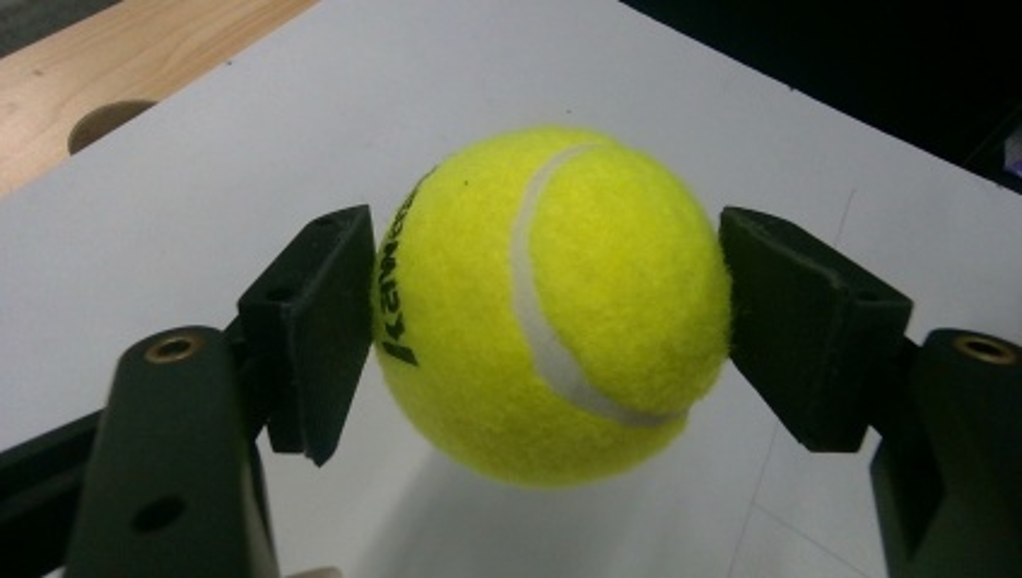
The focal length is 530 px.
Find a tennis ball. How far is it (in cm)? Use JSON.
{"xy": [550, 282], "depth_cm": 8.2}
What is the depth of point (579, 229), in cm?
8.5
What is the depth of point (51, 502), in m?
0.062
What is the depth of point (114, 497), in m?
0.051
